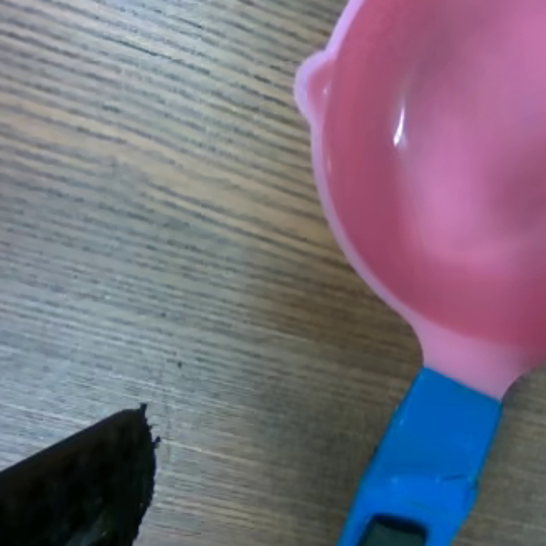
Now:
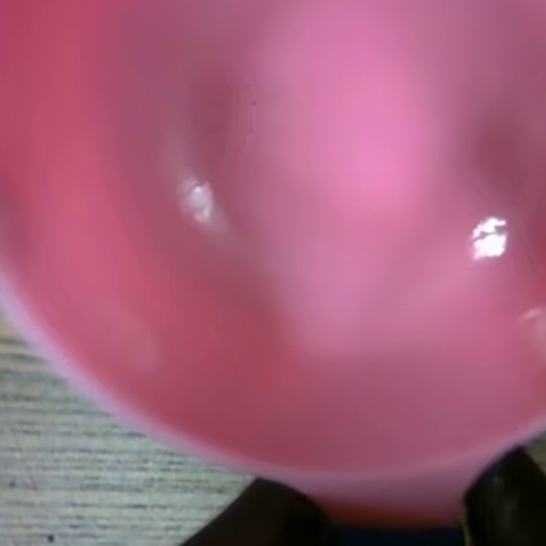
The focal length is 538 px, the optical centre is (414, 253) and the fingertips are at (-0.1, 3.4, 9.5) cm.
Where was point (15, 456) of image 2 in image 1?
[171, 292]
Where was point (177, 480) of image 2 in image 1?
[291, 341]
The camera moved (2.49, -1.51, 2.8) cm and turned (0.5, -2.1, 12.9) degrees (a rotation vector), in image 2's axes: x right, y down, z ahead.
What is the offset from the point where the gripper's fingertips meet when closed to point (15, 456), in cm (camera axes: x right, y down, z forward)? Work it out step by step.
Same point in image 1: (171, 292)
Lens distortion: small
Without the rotation = (171, 292) rotated by (-0.5, 2.1, -12.9) degrees = (209, 346)
Disparity in x = 209 - 15 = 194 px
Pixels from centre = 209 - 414 = -205 px
Depth = (focal length · move right - pixels from centre · move ahead) / disparity = (538 · 2.49 - (-205) · 2.8) / 194 = (1339.62 - (-574)) / 194 = 1913.62 / 194 = 9.9 cm
Right of the camera = (x - centre x) · depth / focal length = (15 - 414) · 9.9 / 538 = -7.3 cm
Down from the camera = (y - centre y) · depth / focal length = (456 - 253) · 9.9 / 538 = 3.7 cm
From the fingertips = (right, down, depth) - fingertips = (-7.3, 3.7, 9.9) - (-0.1, 3.4, 9.5) = (-7.2, 0.3, 0.4) cm
Between the fingers? no
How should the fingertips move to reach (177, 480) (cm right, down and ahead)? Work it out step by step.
Same point in image 1: (291, 341)
Lens distortion: small
Without the rotation = (291, 341) rotated by (-0.5, 2.1, -12.9) degrees = (334, 368)
Disparity in x = 334 - 177 = 157 px
Pixels from centre = 334 - 414 = -80 px
Depth = (focal length · move right - pixels from centre · move ahead) / disparity = (538 · 2.49 - (-80) · 2.8) / 157 = (1339.62 - (-224)) / 157 = 1563.62 / 157 = 10.0 cm
Right of the camera = (x - centre x) · depth / focal length = (177 - 414) · 10.0 / 538 = -4.4 cm
Down from the camera = (y - centre y) · depth / focal length = (480 - 253) · 10.0 / 538 = 4.2 cm
From the fingertips = (right, down, depth) - fingertips = (-4.4, 4.2, 10.0) - (-0.1, 3.4, 9.5) = (-4.3, 0.8, 0.5) cm
Between the fingers? maybe
